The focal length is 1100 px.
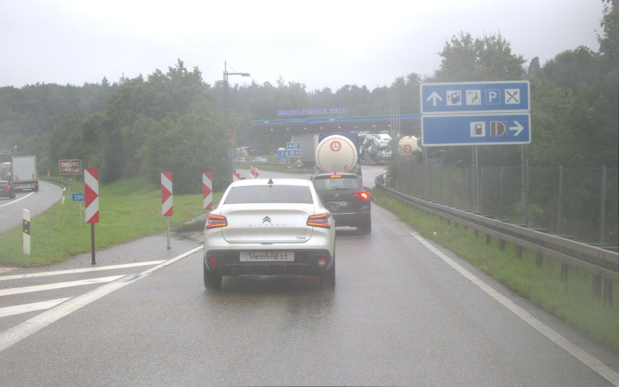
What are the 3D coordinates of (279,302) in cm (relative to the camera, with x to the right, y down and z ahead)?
(-35, 139, 1366)

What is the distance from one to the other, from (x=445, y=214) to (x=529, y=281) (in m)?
20.4

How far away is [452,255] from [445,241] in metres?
5.25

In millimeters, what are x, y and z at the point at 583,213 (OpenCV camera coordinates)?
(5006, 421, 20071)

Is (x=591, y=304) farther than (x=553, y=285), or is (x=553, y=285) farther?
(x=553, y=285)

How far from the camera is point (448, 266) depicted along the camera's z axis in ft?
62.5

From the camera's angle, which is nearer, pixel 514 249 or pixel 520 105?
pixel 514 249

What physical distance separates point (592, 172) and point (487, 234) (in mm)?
4798

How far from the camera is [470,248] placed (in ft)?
73.5

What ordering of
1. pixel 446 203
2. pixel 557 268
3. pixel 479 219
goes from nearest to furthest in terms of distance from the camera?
pixel 557 268 < pixel 479 219 < pixel 446 203

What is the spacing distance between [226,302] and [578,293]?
4.39 m

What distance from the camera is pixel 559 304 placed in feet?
41.5

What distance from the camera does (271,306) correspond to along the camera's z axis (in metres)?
13.6

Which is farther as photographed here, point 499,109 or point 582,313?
point 499,109

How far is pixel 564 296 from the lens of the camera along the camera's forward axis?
43.7ft

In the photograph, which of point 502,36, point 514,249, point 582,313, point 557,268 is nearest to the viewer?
point 582,313

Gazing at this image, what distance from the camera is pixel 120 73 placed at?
20.1 meters

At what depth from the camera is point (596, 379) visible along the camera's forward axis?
840 cm

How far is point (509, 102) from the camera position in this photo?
45.5 metres

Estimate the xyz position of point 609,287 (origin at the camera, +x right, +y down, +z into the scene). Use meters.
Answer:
(3.65, 1.17, 13.38)

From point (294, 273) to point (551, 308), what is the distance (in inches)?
124

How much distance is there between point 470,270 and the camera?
18.4 metres

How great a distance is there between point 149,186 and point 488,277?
22.0 ft
